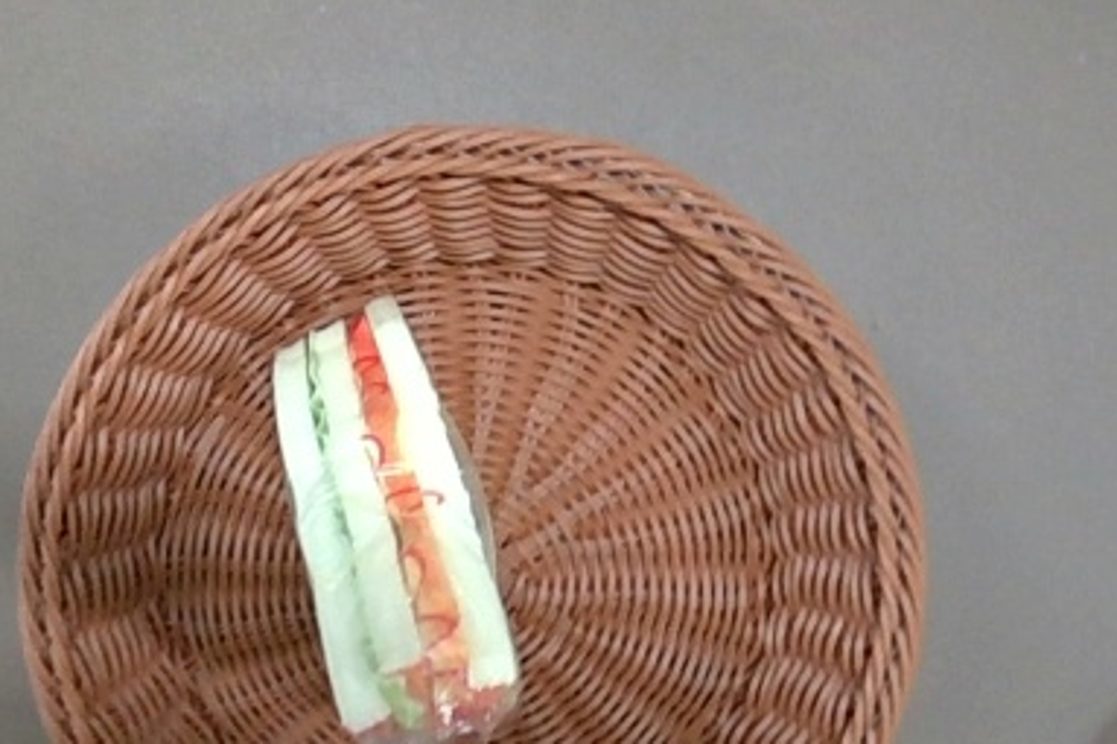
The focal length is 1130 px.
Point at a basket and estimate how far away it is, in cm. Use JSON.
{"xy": [675, 412], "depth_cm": 39.4}
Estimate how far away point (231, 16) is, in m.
0.39
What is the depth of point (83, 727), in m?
0.38
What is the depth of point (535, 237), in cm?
37.3
